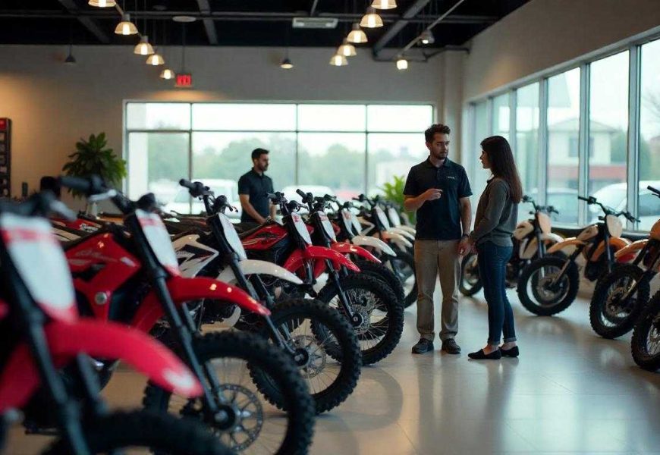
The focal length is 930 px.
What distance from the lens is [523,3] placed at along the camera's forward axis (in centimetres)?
1273

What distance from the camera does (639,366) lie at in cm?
567

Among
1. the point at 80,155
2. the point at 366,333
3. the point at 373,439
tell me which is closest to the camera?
the point at 373,439

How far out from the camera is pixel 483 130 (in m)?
15.8

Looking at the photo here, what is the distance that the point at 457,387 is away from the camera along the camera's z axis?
5102 mm

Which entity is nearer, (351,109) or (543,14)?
(543,14)

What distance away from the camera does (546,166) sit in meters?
12.8

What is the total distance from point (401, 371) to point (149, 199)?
2.81 metres

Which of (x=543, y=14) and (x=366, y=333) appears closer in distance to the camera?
(x=366, y=333)

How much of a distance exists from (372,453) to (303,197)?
8.81 ft

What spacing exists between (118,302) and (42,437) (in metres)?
0.84

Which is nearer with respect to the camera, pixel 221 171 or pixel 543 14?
pixel 543 14

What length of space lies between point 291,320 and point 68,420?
2.24 m

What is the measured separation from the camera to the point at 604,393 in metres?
4.98

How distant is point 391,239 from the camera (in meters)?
9.08

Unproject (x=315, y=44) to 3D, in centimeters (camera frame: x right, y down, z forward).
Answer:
(-26, -318, 1612)

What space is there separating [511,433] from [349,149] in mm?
12954

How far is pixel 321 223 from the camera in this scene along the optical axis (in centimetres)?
591

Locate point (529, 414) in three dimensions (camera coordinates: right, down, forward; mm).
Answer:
(955, 896, 4449)

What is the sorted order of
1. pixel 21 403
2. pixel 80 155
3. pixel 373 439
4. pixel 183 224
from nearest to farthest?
pixel 21 403
pixel 373 439
pixel 183 224
pixel 80 155

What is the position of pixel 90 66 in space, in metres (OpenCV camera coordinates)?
(-4.12, -2.78, 15.99)

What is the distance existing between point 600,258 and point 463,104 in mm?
8176

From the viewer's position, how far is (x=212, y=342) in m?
2.90
